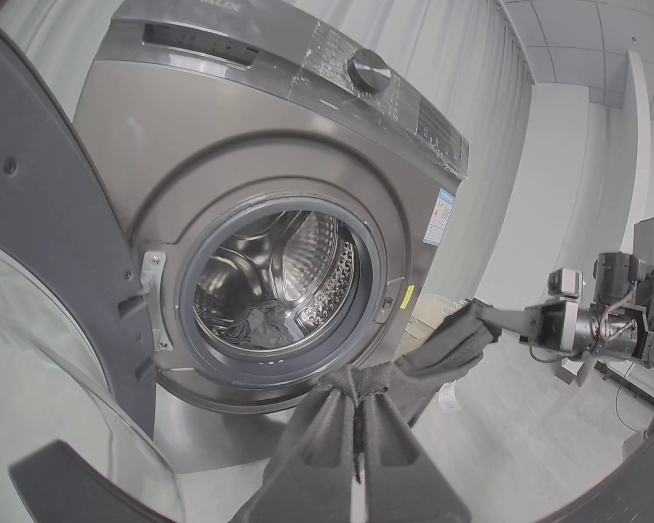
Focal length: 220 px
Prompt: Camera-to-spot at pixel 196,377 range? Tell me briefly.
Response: Looks like 28.0 cm.

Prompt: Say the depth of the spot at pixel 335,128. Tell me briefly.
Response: About 23.9 cm from the camera.

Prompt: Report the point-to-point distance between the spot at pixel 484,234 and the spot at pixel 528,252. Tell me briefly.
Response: My estimate is 62.3 cm.

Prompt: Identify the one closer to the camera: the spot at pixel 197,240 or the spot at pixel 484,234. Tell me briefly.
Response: Closer: the spot at pixel 197,240

